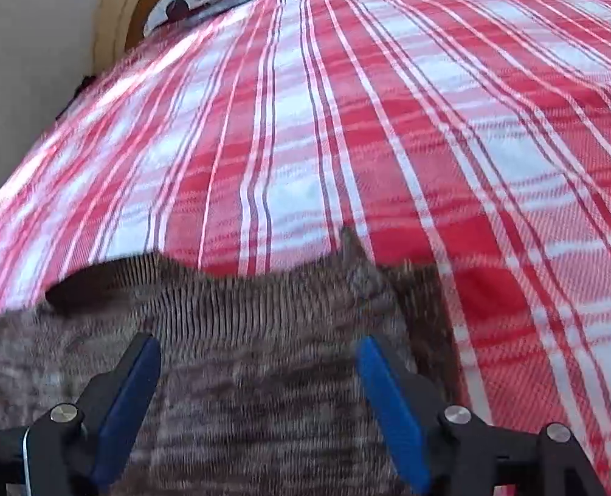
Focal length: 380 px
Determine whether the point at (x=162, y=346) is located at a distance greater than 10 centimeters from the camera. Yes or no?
Yes
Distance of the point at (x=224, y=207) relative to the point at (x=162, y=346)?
13.0 centimeters
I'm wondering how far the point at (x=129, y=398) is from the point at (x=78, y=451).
2.5 centimeters
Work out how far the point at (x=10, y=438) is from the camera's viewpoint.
5.7 centimeters
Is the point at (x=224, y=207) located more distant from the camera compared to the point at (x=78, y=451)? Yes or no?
Yes
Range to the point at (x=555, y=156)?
20.9 centimeters
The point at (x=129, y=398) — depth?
8.2 centimeters
